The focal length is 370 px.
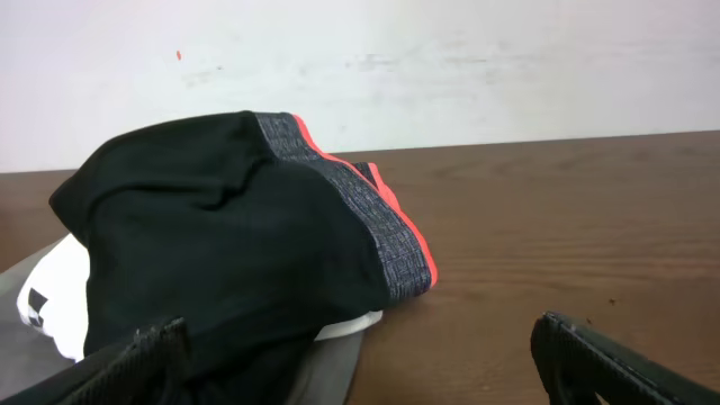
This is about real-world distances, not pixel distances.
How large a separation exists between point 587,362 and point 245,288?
146 millimetres

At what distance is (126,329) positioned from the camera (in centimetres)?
15.9

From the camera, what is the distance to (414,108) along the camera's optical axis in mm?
590

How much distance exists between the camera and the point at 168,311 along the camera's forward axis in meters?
0.164

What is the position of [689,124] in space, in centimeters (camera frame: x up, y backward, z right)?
(14.2, -65.3, 58.9)

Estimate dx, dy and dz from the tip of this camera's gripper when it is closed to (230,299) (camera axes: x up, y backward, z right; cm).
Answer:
(-1.2, -7.7, -6.1)

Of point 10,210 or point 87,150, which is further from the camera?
point 87,150

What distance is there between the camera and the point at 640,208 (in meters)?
0.448

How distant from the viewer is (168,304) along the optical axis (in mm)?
166

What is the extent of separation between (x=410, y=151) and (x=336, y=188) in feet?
1.269

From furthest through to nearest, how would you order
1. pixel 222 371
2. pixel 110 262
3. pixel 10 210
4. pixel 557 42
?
pixel 557 42 → pixel 10 210 → pixel 110 262 → pixel 222 371

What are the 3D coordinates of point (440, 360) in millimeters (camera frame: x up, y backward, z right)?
(-119, -276, 59)

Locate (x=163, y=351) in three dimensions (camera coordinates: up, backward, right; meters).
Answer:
(-0.034, -0.084, -0.046)

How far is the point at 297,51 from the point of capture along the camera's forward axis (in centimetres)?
53.2

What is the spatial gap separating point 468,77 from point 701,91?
0.420 m

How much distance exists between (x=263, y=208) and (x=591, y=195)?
44.8 cm

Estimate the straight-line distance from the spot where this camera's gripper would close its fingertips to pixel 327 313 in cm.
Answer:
10.6

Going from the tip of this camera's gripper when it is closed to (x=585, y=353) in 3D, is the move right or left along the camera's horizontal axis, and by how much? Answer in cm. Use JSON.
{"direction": "right", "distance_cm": 4.7}

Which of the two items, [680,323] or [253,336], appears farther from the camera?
[680,323]

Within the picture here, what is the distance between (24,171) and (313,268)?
0.654 m

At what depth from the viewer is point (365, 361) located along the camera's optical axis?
278mm

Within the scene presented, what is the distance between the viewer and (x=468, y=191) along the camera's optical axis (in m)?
0.494

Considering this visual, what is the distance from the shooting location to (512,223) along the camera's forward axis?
0.429 metres

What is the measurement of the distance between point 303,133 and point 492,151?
0.393 metres

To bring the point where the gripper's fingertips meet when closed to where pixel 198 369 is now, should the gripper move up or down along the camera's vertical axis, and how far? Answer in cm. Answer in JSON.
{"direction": "down", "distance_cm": 3.5}

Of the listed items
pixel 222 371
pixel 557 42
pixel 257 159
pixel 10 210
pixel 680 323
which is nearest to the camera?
pixel 222 371

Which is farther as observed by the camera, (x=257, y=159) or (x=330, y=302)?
(x=257, y=159)
